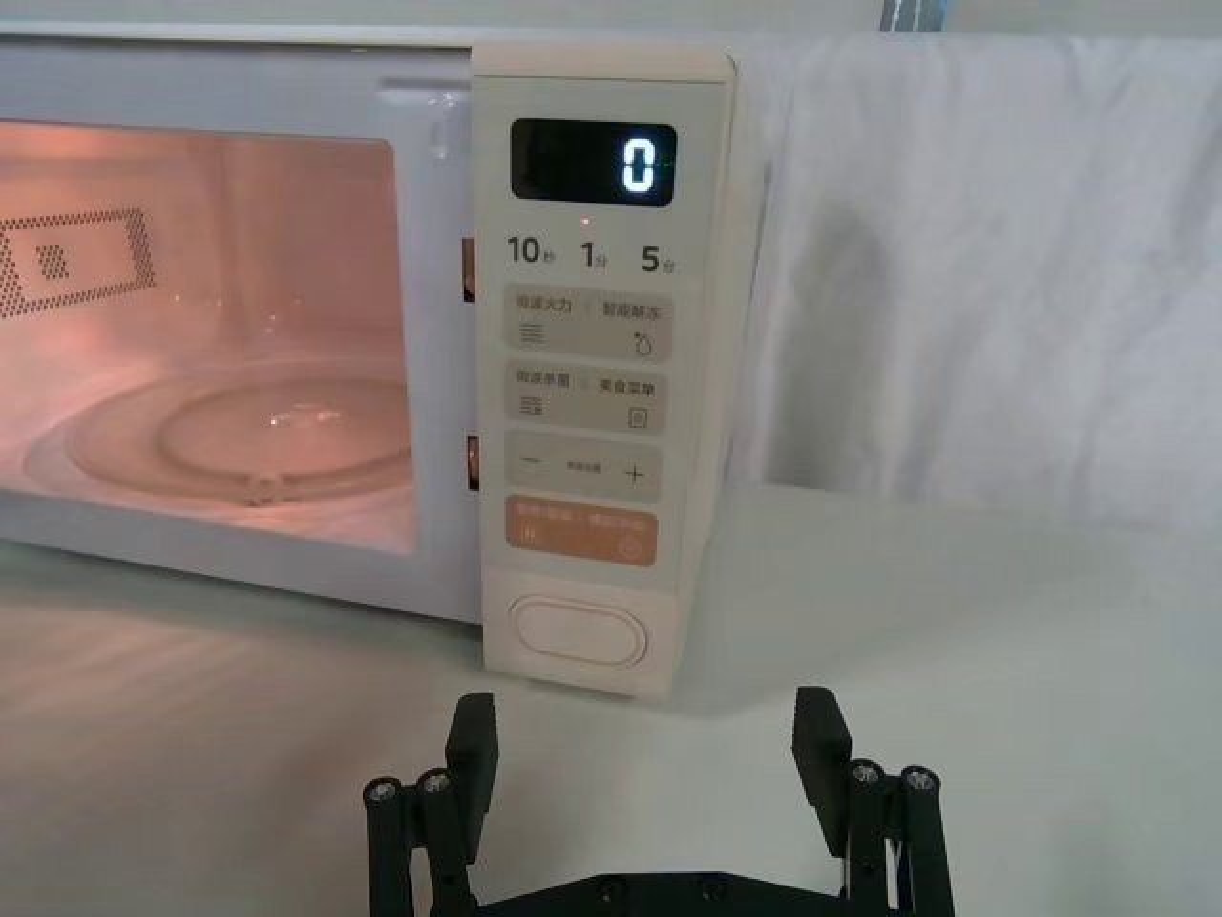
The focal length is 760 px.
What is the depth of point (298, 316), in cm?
60.0
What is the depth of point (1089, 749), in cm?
31.7
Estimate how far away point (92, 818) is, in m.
0.260
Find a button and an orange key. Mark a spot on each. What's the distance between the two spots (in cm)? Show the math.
Button: at (569, 633), depth ≈ 30.5 cm
Orange key: at (577, 533), depth ≈ 28.5 cm
Difference across the image ≈ 4.2 cm
Depth difference = 30.5 - 28.5 = 2.0 cm
Total distance = √(difference across the image² + depth difference²) = √(4.2² + 2.0²) = 4.7 cm
